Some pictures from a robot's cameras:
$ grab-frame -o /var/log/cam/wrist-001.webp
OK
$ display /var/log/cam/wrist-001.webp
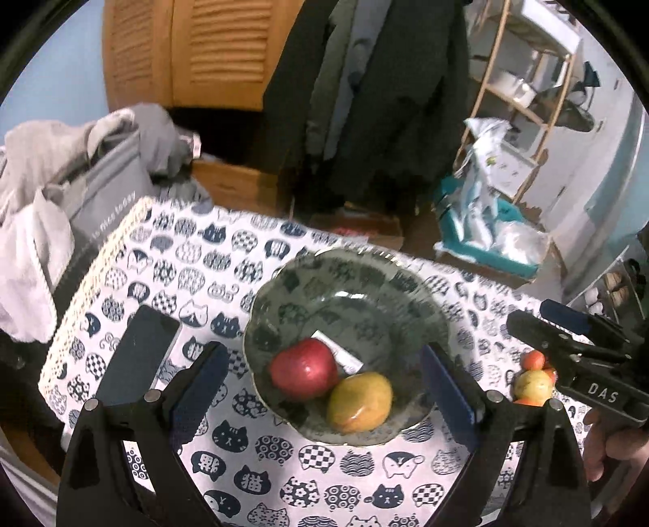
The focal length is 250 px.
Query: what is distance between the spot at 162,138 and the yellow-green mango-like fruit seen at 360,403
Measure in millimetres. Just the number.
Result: 726
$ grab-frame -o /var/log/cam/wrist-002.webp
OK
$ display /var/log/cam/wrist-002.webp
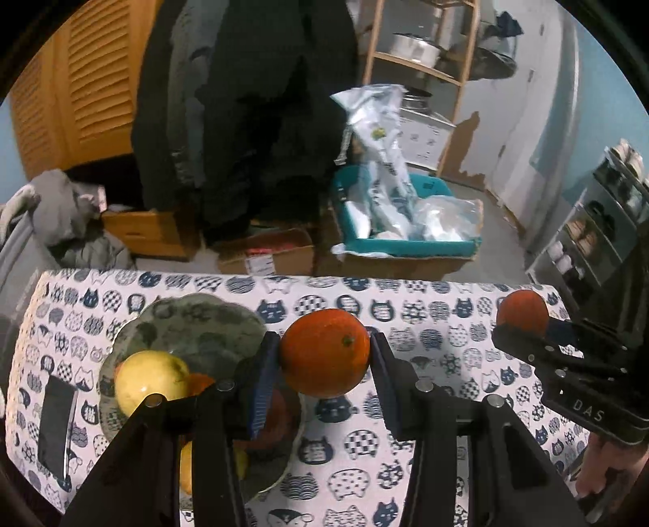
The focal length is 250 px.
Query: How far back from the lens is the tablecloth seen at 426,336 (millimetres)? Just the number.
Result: 328
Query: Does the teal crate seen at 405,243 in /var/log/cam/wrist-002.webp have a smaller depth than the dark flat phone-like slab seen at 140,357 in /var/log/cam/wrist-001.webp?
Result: no
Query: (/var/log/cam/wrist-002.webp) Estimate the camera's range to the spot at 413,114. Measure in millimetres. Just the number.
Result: 545
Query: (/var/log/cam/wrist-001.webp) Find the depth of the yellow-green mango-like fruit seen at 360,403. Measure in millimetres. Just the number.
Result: 215
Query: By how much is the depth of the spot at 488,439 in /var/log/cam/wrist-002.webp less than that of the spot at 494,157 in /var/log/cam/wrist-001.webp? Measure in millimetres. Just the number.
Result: 372
